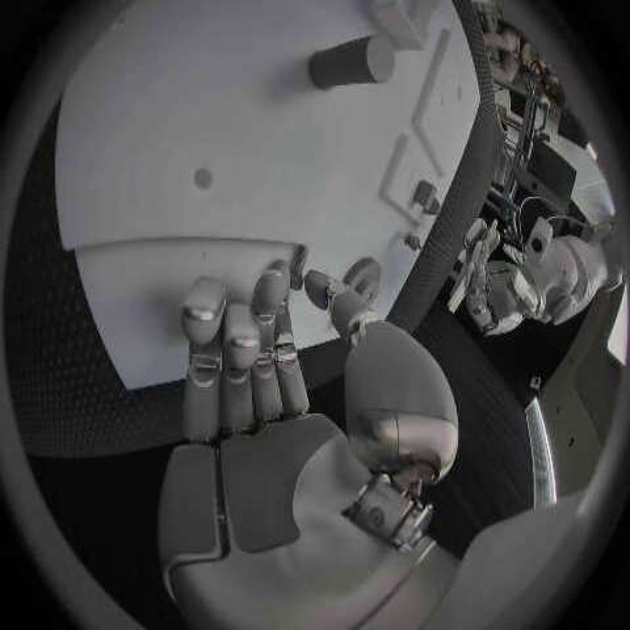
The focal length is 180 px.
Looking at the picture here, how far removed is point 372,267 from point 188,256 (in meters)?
0.167

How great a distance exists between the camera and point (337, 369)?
338 millimetres

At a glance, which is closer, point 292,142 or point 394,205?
point 292,142

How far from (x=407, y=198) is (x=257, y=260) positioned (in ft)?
0.527

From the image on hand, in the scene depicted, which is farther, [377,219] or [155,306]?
[377,219]

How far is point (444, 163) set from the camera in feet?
0.524

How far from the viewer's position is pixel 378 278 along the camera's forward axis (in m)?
0.196

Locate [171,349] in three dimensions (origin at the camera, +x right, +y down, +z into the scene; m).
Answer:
(-0.112, 0.023, 0.114)

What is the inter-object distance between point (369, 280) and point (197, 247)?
15.9cm

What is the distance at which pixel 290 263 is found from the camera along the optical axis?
0.135 m

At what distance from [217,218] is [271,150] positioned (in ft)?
0.127

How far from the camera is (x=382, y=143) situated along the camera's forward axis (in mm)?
110

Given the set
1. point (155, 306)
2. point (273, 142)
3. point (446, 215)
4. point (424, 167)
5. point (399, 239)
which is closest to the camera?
point (273, 142)

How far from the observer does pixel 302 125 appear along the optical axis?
7.1 centimetres

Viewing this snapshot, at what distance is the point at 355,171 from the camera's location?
11.4cm

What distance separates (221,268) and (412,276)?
0.327m

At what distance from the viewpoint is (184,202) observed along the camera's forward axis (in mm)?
63

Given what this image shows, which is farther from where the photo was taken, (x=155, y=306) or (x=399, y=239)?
(x=399, y=239)

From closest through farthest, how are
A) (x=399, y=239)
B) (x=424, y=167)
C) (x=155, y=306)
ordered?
(x=155, y=306) → (x=424, y=167) → (x=399, y=239)

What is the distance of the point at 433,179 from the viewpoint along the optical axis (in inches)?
6.52

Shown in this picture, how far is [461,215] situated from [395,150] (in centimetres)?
34.0

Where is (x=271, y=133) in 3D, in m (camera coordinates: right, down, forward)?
(-0.019, -0.071, 0.067)

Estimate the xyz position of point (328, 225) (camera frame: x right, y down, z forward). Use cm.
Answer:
(1.5, -5.7, 13.2)
